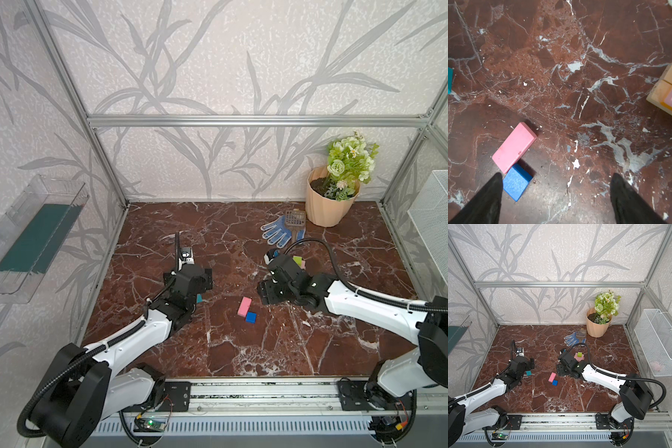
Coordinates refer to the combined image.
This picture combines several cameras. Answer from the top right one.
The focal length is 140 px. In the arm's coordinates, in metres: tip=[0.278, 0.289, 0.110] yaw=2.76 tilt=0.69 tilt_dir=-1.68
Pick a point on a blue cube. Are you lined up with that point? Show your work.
Blue cube: at (517, 182)
Spot straight below the gripper: (570, 152)
Error right in the image ≈ -0.067 m
Error up in the image ≈ -0.032 m
Image right, in the arm's axes = (cos(yaw), sin(yaw)) = (cos(2.76), sin(2.76)) = (-0.928, 0.372)
Image up, in the arm's axes = (-sin(yaw), cos(yaw)) = (-0.372, -0.928)
Move = error right · image right + error up · image up = -0.067 · (-0.928, 0.372) + (-0.032) · (-0.372, -0.928) = (0.074, 0.005) m
New position = tip + move = (0.278, 0.289) + (0.074, 0.005) = (0.352, 0.294) m
Length of the move = √(0.074² + 0.005²) = 0.074 m
Lined up (within 0.02 m)? 0.074 ≥ 0.02, so no
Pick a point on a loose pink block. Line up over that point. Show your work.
Loose pink block: at (514, 147)
Spot straight below the gripper: (570, 152)
Error right in the image ≈ -0.072 m
Error up in the image ≈ 0.007 m
Image right, in the arm's axes = (cos(yaw), sin(yaw)) = (cos(2.76), sin(2.76)) = (-0.928, 0.372)
Image up, in the arm's axes = (-sin(yaw), cos(yaw)) = (-0.372, -0.928)
Move = error right · image right + error up · image up = -0.072 · (-0.928, 0.372) + 0.007 · (-0.372, -0.928) = (0.064, -0.033) m
New position = tip + move = (0.278, 0.289) + (0.064, -0.033) = (0.342, 0.256) m
Length of the move = √(0.064² + (-0.033)²) = 0.072 m
Lined up before the move (within 0.02 m)? 0.072 ≥ 0.02, so no
